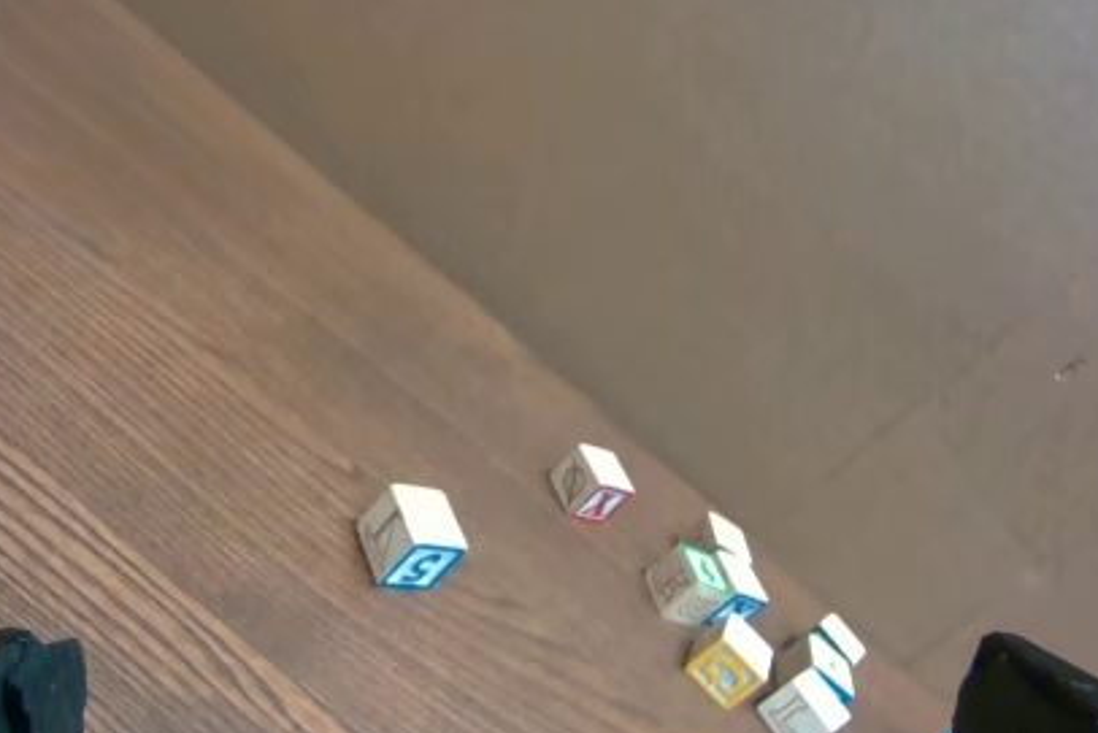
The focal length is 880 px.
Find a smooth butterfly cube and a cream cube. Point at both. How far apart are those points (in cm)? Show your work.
Smooth butterfly cube: pixel (734, 653), depth ≈ 44.5 cm
Cream cube: pixel (409, 528), depth ≈ 34.7 cm
Difference in the image plane ≈ 17.5 cm
Depth difference = 44.5 - 34.7 = 9.8 cm
Total distance = sqrt(difference in the image plane^2 + depth difference^2) = sqrt(17.5^2 + 9.8^2) = 20.1 cm
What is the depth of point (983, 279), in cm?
55.9
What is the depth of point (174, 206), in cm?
47.5
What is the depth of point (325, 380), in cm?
44.2
